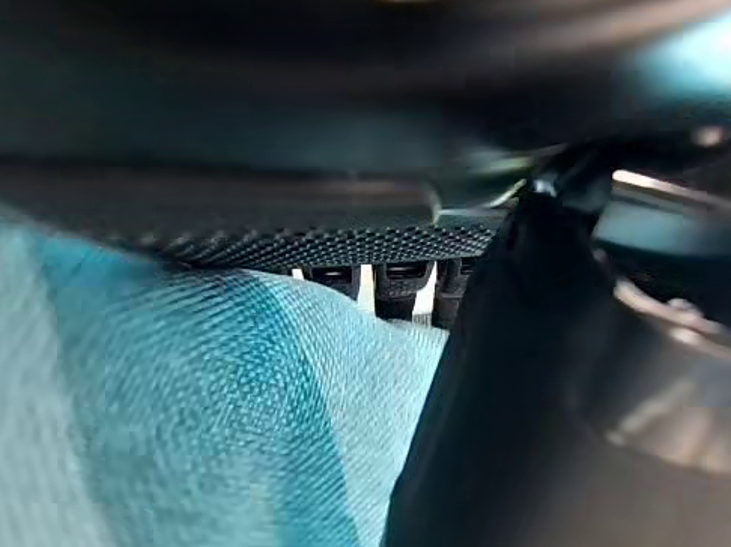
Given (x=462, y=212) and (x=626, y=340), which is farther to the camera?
(x=462, y=212)

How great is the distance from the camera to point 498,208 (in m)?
0.077

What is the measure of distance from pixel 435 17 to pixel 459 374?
0.163 feet

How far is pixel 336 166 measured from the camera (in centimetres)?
6.6

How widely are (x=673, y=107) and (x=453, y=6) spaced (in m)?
0.030

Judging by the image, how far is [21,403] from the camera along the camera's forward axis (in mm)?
72

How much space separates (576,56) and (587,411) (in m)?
0.043

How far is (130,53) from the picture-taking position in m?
0.055

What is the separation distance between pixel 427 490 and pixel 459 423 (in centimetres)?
1.5

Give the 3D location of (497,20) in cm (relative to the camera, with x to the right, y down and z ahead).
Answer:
(1.4, -2.8, 5.2)

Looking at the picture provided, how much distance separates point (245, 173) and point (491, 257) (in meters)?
0.039

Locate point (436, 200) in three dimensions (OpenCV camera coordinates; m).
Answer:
(0.011, -0.011, 0.072)

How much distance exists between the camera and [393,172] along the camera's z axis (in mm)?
67

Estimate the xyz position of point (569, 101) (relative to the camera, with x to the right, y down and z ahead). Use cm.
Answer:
(2.5, -2.1, 5.7)

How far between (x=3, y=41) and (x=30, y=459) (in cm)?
5.9

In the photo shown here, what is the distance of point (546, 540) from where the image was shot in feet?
0.204

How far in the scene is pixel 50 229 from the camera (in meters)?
0.080

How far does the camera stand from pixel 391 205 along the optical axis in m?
0.071

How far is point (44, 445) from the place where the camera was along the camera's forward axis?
7.2 cm
